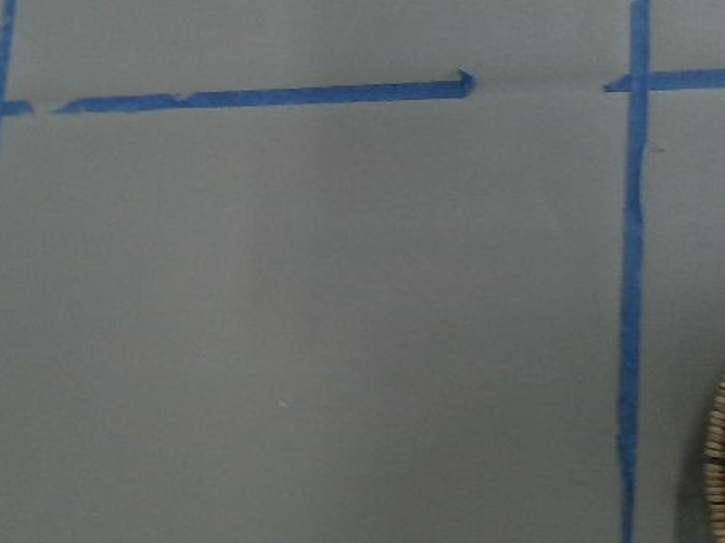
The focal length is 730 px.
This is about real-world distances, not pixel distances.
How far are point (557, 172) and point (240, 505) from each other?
0.25m

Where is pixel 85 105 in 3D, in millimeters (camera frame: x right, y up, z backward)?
(-174, 104, -474)

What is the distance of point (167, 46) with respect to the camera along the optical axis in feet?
1.53

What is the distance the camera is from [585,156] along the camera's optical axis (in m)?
0.39

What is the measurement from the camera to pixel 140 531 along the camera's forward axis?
0.41 metres

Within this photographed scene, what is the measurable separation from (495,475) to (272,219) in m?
0.19

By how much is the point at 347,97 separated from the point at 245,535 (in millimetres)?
254

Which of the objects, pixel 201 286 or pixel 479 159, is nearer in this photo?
pixel 479 159

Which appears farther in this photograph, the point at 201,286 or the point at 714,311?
the point at 201,286

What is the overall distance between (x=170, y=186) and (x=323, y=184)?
0.10m

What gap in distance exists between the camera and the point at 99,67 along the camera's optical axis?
476 mm

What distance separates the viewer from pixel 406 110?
0.42 m

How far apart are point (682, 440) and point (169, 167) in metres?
0.33

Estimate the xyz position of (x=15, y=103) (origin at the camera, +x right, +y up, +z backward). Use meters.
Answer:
(-0.224, 0.108, -0.487)

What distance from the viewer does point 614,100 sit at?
39.1 centimetres

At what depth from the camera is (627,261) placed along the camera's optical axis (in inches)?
14.76

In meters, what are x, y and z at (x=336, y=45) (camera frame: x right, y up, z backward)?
(-0.015, 0.132, -0.437)

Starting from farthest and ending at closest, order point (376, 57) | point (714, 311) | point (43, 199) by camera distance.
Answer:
point (43, 199)
point (376, 57)
point (714, 311)

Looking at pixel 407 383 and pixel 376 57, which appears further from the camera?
pixel 376 57

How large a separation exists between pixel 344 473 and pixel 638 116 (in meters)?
0.25

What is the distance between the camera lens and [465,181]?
1.325 ft

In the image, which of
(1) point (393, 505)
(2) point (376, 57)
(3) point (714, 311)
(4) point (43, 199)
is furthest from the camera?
(4) point (43, 199)

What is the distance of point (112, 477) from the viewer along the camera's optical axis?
16.75 inches
